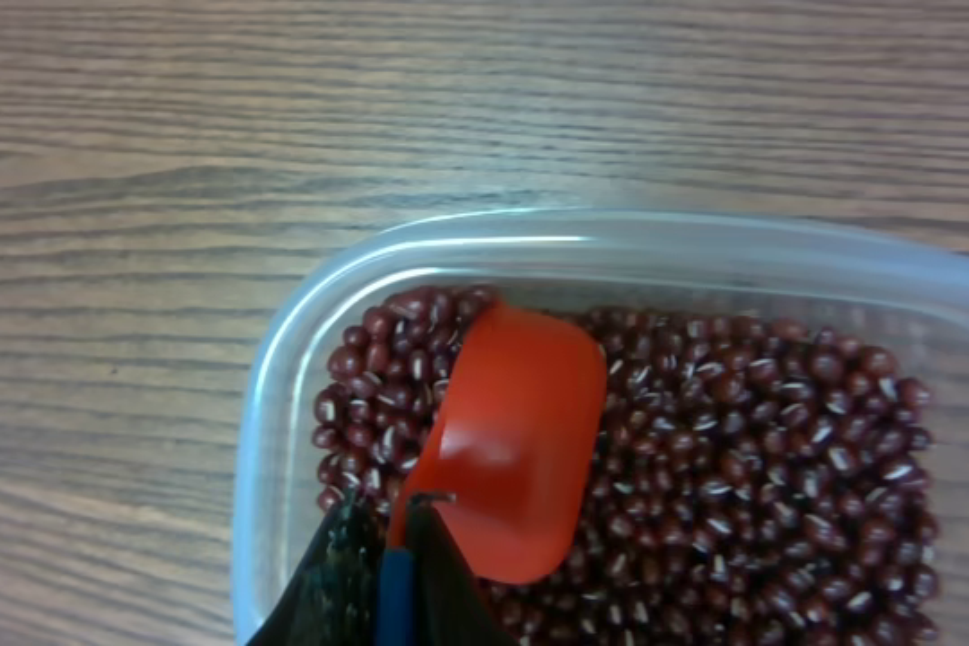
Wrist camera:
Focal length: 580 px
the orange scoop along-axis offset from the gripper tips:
3 cm
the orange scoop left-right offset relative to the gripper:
right by 2 cm
